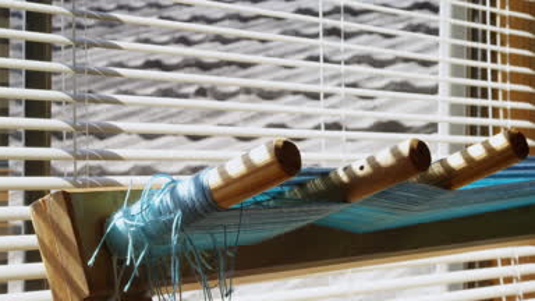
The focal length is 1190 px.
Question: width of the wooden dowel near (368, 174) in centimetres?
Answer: 2.3 cm.

